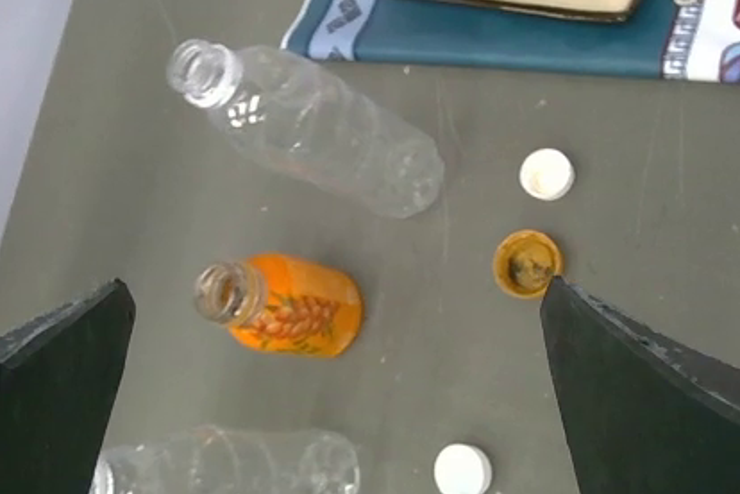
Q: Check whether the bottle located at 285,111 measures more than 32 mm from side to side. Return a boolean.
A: true
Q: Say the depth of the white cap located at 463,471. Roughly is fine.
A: 405 mm
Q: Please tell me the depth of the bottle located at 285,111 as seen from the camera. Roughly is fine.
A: 356 mm
